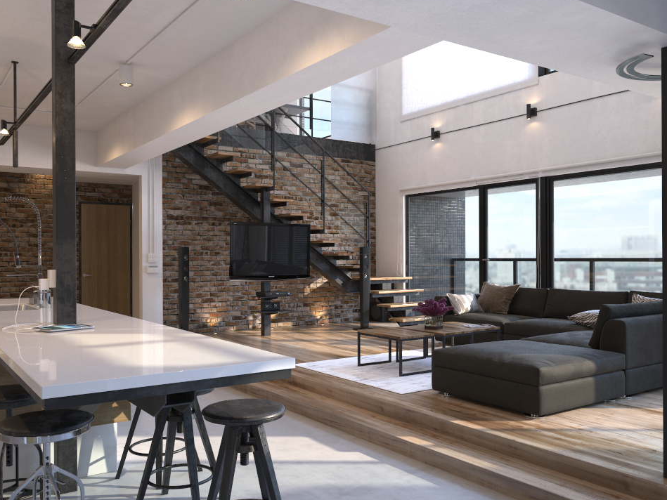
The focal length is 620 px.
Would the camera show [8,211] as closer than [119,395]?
No

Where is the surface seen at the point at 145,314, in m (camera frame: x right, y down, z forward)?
(-2.49, 0.85, 8.27)

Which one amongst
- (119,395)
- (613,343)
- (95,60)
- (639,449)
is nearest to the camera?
(119,395)

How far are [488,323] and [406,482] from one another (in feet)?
12.1

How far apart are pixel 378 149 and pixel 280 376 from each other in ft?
28.2

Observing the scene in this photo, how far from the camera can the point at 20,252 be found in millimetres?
9015

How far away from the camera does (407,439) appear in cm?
393

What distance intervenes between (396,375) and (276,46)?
2.97m

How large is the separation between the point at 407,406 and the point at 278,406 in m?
1.96

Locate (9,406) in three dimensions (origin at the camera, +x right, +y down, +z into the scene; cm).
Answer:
(-147, 71, 281)

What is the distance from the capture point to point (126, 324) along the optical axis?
11.0 feet

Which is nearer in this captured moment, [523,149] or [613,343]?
[613,343]

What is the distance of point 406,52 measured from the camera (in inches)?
140

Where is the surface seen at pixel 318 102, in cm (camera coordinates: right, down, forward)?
(-25, -236, 999)

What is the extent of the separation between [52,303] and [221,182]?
377 cm

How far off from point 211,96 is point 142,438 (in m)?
2.65

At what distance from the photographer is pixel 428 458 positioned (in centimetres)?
376

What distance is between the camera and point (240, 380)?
2077 mm

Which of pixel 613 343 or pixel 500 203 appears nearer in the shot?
pixel 613 343

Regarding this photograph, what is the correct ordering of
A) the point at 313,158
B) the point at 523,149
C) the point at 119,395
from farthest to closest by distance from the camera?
the point at 313,158 → the point at 523,149 → the point at 119,395

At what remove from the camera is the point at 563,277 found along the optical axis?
25.0ft

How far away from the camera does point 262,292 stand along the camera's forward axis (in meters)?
8.13

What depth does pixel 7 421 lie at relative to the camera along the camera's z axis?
2387mm
